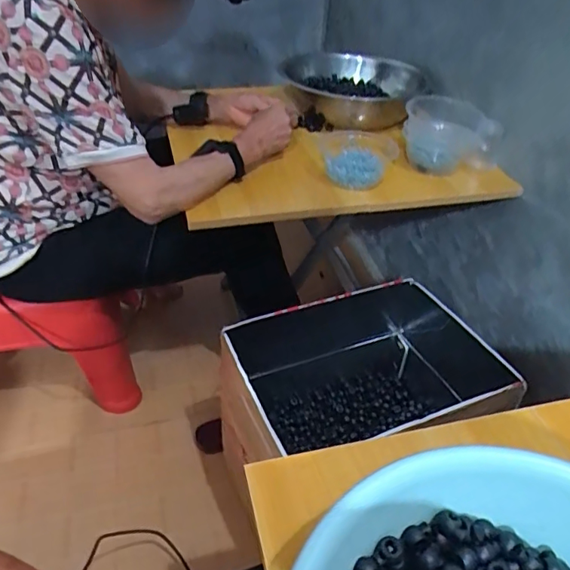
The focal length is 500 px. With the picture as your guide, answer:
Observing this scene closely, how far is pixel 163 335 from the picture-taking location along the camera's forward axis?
1310 millimetres

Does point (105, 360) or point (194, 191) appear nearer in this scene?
point (194, 191)

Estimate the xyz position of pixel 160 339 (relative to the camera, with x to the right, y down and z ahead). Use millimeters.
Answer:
(-324, 142, 1308)

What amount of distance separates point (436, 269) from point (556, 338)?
0.364 meters

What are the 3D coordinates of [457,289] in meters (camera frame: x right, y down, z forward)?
(0.381, 0.011, 1.115)

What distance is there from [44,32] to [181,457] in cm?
77.3

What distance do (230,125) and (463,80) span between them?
0.476 metres

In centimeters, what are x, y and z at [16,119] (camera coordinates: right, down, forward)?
(-36.1, -22.3, 67.9)

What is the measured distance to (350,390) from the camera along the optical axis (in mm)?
1012

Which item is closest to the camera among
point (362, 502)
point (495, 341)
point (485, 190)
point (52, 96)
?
point (362, 502)

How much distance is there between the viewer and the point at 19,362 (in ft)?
3.666

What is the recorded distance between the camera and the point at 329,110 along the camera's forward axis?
41.94 inches

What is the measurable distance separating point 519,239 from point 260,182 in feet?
1.608

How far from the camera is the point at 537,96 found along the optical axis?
87.6 centimetres

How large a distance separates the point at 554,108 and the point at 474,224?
281 millimetres

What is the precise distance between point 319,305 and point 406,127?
375 millimetres

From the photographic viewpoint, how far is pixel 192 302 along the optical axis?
4.423ft

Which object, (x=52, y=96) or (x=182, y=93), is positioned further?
(x=182, y=93)

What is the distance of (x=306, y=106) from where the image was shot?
110.1 centimetres

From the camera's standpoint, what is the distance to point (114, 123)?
0.693m

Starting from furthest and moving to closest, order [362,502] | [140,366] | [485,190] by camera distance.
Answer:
[140,366] > [485,190] > [362,502]

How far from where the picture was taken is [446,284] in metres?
1.154

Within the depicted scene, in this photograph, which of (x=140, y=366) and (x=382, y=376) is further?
(x=140, y=366)
